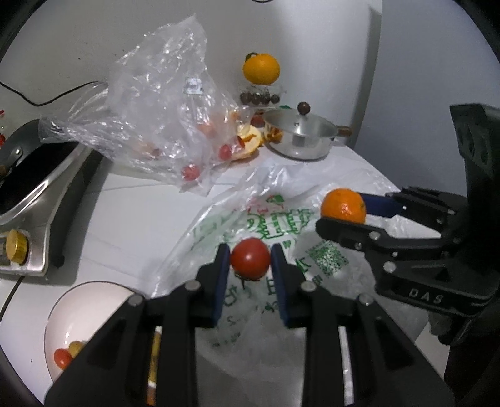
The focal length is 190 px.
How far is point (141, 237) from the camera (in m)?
0.22
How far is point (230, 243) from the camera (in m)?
0.22
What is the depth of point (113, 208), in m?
0.25
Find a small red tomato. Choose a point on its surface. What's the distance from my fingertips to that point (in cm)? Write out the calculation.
Where the fingertips would meet: at (248, 252), depth ~ 13.1 cm
Small red tomato: at (250, 257), depth ~ 11.4 cm
Ahead = object depth - fingertip depth = 11.4 - 13.1 = -1.7 cm
Right of the fingertips ~ 0.1 cm
Down from the fingertips ~ -0.1 cm
Distance = sqrt(ahead**2 + right**2 + down**2) = sqrt((-1.7)**2 + 0.1**2 + (-0.1)**2) = 1.7 cm
